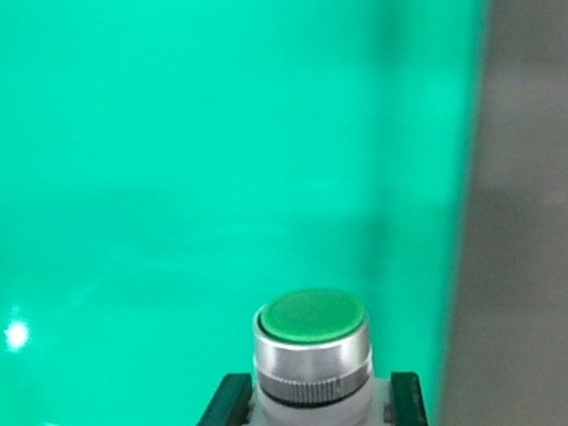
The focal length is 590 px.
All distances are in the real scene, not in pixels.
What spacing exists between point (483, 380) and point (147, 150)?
0.20 metres

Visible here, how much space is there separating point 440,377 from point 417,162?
140mm

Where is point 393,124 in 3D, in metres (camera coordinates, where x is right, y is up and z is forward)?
(0.044, 0.036, 0.237)

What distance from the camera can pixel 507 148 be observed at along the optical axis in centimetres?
24.0

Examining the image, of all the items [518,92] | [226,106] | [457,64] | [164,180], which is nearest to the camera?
[457,64]

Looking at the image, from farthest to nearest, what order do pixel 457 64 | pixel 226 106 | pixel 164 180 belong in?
1. pixel 164 180
2. pixel 226 106
3. pixel 457 64

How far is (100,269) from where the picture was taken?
299mm

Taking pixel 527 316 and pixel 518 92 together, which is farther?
pixel 527 316

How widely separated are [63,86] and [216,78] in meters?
0.06

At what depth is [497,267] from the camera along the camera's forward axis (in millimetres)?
268

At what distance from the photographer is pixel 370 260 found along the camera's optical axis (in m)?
0.27

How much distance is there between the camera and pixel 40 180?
0.28 m

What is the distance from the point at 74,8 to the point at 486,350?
243mm

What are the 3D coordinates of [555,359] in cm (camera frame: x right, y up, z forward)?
(13.9, -7.6, 29.0)

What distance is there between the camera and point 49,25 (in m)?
0.24

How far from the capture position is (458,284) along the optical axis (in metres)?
0.28

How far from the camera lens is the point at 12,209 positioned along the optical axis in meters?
0.29

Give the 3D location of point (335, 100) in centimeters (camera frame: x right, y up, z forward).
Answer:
(2.1, 4.6, 24.0)

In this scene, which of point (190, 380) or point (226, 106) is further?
point (190, 380)

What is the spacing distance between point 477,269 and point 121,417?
0.22 m

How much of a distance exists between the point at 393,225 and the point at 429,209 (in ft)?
0.10

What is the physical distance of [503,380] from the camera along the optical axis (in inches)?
11.85
